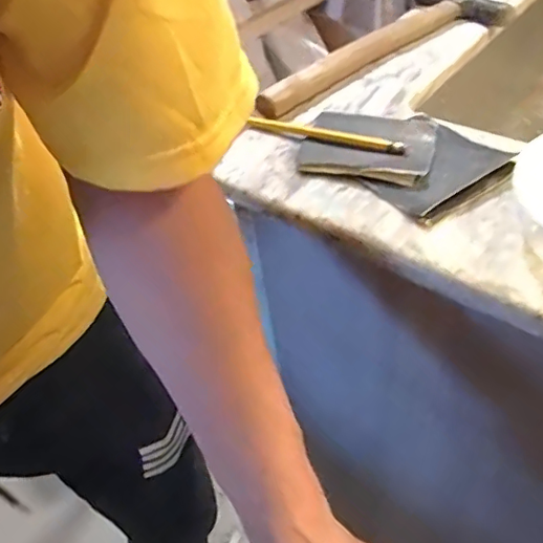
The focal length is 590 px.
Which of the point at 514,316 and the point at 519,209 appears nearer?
the point at 514,316

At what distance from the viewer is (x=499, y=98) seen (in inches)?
35.90

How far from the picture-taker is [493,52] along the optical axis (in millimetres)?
879

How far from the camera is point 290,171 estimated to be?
1.424 feet

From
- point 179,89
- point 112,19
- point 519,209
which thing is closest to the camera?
point 112,19

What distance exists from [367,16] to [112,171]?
1791 mm

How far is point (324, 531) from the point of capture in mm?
315

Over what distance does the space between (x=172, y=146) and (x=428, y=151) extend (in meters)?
0.22

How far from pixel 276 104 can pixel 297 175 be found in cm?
9.4

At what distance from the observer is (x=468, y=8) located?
568 mm

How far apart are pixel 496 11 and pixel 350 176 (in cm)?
28.7

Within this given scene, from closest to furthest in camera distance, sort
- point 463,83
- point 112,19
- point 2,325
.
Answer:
1. point 112,19
2. point 2,325
3. point 463,83

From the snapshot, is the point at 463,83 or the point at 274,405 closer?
the point at 274,405

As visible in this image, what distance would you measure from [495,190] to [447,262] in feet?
0.24

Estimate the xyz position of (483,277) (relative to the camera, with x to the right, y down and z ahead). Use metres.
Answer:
(0.122, 0.003, 0.339)

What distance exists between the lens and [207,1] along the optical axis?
9.87 inches

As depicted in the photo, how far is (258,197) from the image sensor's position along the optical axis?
420 mm

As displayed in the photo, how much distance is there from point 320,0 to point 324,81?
4.955ft

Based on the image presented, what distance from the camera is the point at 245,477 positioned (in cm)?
32.3

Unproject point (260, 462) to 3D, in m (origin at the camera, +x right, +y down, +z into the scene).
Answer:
(-0.006, 0.098, 0.316)

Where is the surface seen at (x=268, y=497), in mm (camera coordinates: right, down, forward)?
(-1, 114, 313)

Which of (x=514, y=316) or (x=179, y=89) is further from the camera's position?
(x=514, y=316)

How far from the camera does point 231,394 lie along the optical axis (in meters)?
0.33
